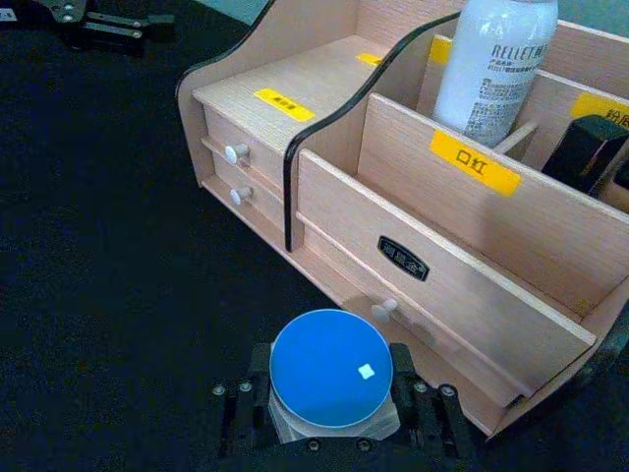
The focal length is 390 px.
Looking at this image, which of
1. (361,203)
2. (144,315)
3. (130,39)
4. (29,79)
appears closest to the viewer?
(361,203)

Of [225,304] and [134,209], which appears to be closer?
[225,304]

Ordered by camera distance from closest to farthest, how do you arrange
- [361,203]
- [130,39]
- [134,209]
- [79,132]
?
[361,203]
[130,39]
[134,209]
[79,132]

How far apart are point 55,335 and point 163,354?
0.226ft

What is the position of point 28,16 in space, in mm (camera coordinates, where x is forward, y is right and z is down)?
(261, -192, -149)

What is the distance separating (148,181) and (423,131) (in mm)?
232

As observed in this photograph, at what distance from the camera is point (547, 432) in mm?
202

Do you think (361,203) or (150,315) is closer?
(361,203)

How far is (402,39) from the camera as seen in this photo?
0.761 feet

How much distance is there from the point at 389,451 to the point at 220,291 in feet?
0.575

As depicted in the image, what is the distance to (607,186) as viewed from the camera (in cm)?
17.9

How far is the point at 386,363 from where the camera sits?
6.83 inches

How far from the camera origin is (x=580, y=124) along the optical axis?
0.596 feet

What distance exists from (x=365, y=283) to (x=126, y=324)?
15.0 cm

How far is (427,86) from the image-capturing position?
0.872ft

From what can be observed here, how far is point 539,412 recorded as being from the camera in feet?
0.500

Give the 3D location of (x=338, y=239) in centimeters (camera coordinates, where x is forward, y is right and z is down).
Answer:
(22.7, 1.6, 0.2)

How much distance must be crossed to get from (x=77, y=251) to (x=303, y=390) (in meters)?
0.209

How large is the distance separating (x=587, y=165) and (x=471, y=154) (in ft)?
0.172

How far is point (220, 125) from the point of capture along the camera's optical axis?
272 mm

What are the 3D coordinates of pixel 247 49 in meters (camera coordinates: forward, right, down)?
(0.282, -0.047, -0.137)

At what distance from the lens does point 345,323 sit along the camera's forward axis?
183 millimetres

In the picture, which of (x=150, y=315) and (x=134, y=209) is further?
(x=134, y=209)
